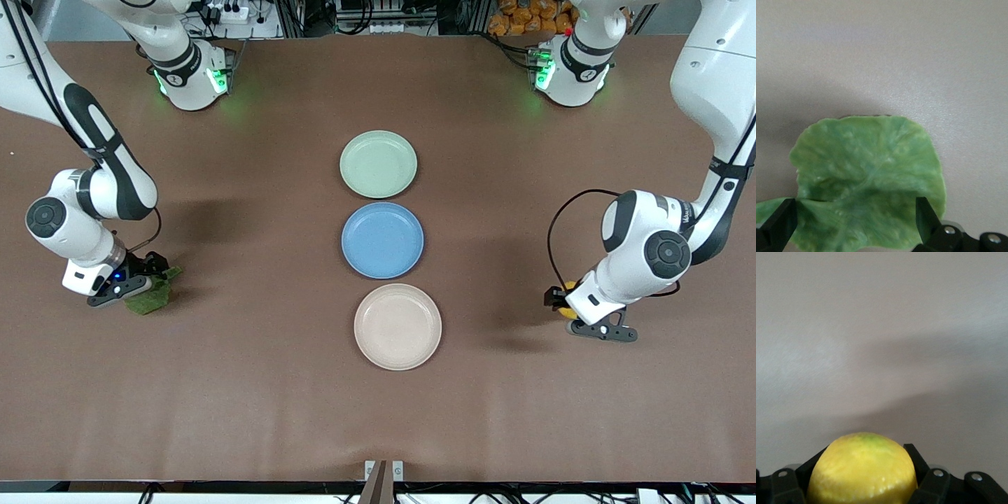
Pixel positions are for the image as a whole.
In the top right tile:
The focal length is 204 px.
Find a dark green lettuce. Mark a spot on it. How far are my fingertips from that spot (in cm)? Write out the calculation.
Where the fingertips would meet: at (856, 200), depth ≈ 16.4 cm
Dark green lettuce: at (869, 163), depth ≈ 14.7 cm
Ahead = object depth - fingertip depth = 14.7 - 16.4 = -1.7 cm
Right of the fingertips ≈ 1.0 cm
Down from the fingertips ≈ -3.3 cm
Total distance = √(ahead² + right² + down²) = √((-1.7)² + 1.0² + (-3.3)²) = 3.8 cm
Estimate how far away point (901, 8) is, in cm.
14.3
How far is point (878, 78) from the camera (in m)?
0.15
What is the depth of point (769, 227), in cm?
11.3
